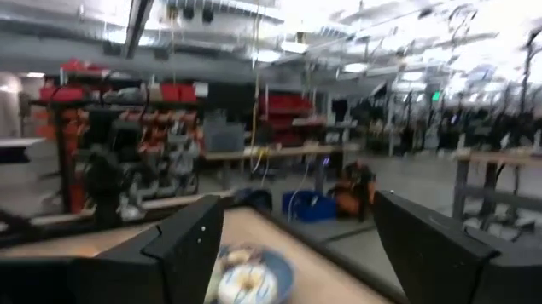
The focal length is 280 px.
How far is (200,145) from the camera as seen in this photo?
245.0 cm

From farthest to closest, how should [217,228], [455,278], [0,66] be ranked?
[0,66] → [217,228] → [455,278]

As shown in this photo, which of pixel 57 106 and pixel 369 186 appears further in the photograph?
pixel 369 186

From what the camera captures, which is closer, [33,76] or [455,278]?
[455,278]

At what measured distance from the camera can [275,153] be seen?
2.490 m

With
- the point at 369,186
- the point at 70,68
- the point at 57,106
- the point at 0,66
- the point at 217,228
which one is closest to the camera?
the point at 217,228

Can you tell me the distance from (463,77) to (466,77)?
0.047m

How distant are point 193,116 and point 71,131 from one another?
36.51 inches

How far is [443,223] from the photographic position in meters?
0.075

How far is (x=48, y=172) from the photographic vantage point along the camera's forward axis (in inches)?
89.60

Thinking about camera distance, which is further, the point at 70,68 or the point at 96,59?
the point at 96,59

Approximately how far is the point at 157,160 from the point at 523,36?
5.243m

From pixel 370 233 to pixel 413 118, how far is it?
2.977 m

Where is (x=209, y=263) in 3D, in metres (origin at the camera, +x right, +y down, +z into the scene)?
(-0.020, 0.036, 0.087)

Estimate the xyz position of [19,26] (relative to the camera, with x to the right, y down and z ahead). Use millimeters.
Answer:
(-3542, -1765, 3880)

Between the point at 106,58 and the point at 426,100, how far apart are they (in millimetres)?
5261

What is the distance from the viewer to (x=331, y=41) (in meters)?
4.803

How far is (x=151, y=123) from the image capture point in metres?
2.252

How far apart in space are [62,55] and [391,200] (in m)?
5.275

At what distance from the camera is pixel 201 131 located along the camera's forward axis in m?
2.460

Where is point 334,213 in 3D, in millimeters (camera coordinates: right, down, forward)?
(671, 653, 2920)

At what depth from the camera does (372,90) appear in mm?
4881

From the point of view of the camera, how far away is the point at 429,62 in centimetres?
457.4
